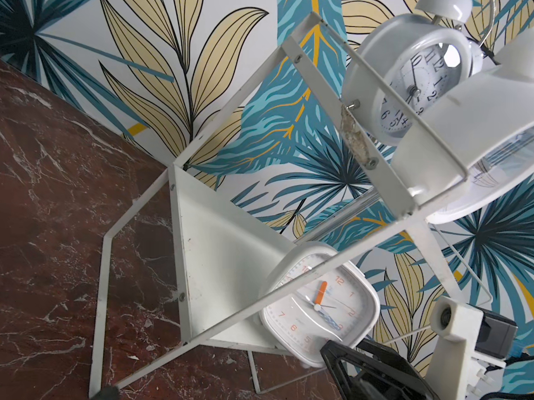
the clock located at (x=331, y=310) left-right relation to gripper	right
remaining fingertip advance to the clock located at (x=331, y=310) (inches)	5
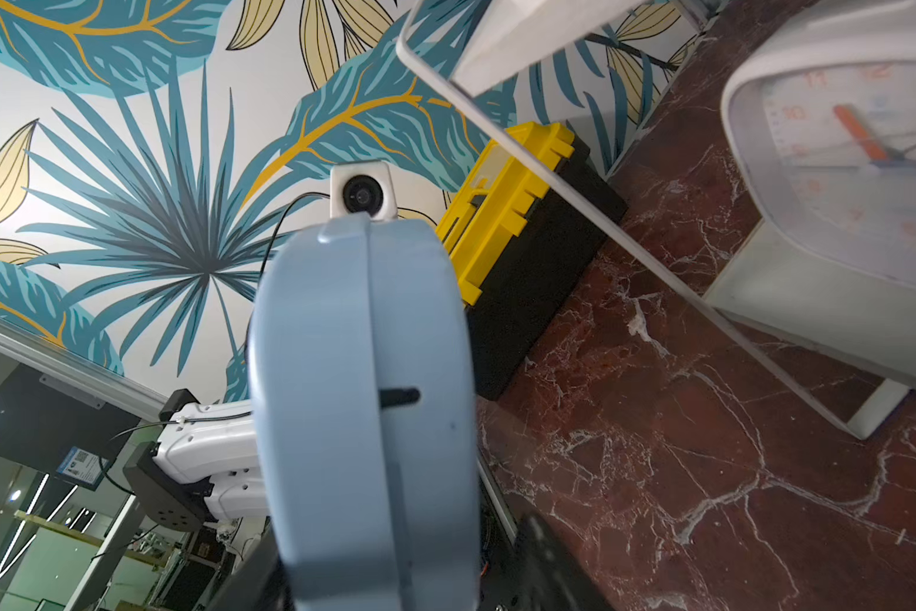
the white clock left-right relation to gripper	right
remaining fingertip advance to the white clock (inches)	3
